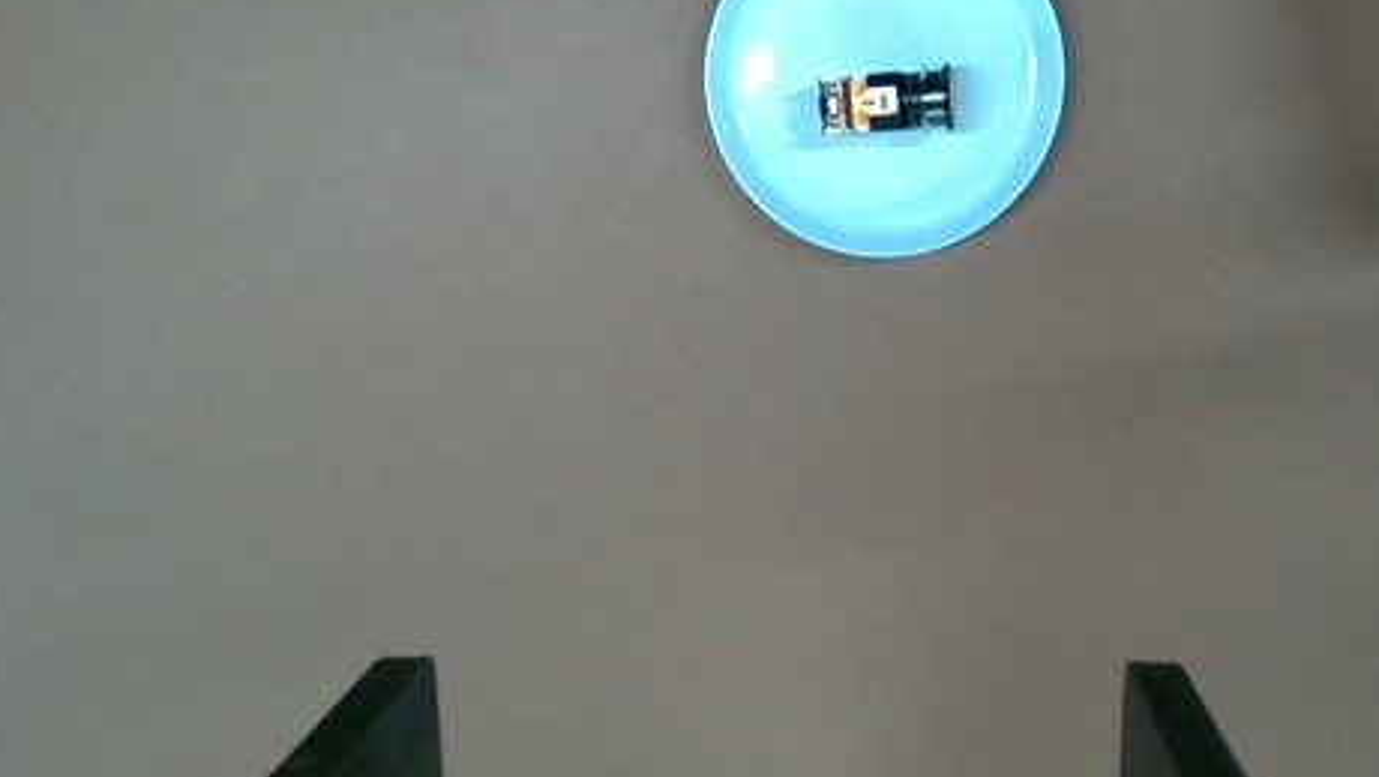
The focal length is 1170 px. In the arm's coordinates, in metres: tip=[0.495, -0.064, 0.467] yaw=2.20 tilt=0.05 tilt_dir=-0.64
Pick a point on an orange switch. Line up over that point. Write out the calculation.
Orange switch: pixel (891, 106)
Going straight down, the gripper lands at: (883, 309)
Gap right in the image: about 0.007 m
Gap up in the image: about 0.108 m
Image right, in the arm's axes = (cos(yaw), sin(yaw)) = (cos(2.20), sin(2.20)) = (-0.589, 0.808)
Image up, in the arm's axes = (-sin(yaw), cos(yaw)) = (-0.808, -0.589)
Move = gap right * image right + gap up * image up = 0.007 * (-0.589, 0.808) + 0.108 * (-0.808, -0.589) = (-0.091, -0.058) m
Goal = tip + move = (0.495, -0.064) + (-0.091, -0.058) = (0.404, -0.122) m
Length of the move = sqrt((-0.091)^2 + (-0.058)^2) = 0.108 m
Lined up before moving (within 0.02 m)? 0.108 >= 0.02, so no
